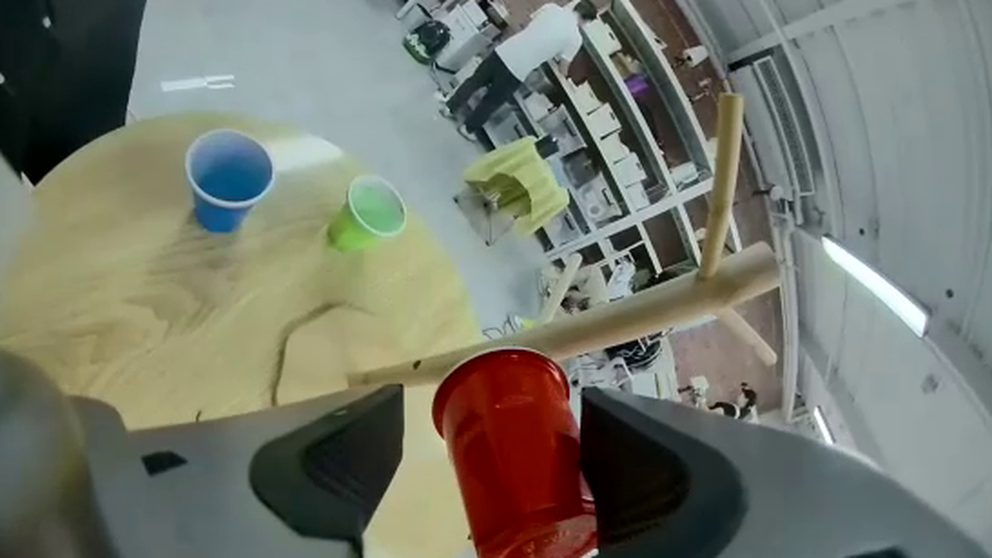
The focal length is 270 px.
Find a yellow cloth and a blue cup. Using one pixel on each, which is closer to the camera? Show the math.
Yellow cloth: at (532, 185), depth ≈ 159.7 cm
Blue cup: at (249, 169), depth ≈ 20.1 cm
Depths: 20.1 < 159.7
Closer: blue cup
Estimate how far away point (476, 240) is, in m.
2.028
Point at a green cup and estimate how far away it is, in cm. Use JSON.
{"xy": [378, 207], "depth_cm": 31.5}
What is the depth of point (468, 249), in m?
1.912
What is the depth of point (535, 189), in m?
1.605
